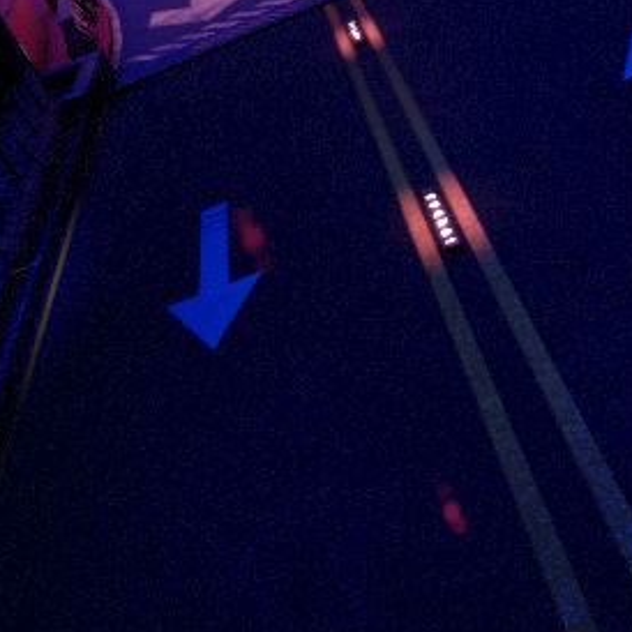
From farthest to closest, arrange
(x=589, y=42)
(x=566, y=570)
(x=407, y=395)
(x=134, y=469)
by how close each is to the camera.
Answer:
(x=589, y=42) > (x=134, y=469) > (x=407, y=395) > (x=566, y=570)

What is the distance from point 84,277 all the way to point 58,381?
1.99m

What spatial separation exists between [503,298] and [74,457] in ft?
13.6

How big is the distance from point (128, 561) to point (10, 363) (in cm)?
355

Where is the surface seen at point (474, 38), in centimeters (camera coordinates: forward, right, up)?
(1079, 228, 387)

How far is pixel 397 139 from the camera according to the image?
30.5ft

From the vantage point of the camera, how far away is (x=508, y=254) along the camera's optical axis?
678 cm

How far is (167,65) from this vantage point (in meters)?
14.9

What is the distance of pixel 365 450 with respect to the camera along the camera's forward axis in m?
5.59

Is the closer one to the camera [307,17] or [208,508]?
[208,508]

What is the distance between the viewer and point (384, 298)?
697 centimetres

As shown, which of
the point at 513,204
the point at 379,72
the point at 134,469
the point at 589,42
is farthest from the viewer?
the point at 379,72

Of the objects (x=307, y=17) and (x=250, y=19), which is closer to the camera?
(x=307, y=17)

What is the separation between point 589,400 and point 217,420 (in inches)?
124

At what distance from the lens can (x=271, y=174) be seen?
987 cm

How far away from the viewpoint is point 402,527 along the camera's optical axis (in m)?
4.93

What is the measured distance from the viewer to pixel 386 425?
572 centimetres

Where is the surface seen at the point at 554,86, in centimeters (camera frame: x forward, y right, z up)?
(887, 285, 266)

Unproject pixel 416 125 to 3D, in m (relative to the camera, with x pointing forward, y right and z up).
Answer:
(9.41, 1.28, 2.31)

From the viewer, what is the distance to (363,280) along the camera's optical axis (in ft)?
24.0

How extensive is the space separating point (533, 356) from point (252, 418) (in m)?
2.43

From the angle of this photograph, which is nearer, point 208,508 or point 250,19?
point 208,508

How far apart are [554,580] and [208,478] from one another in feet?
9.62
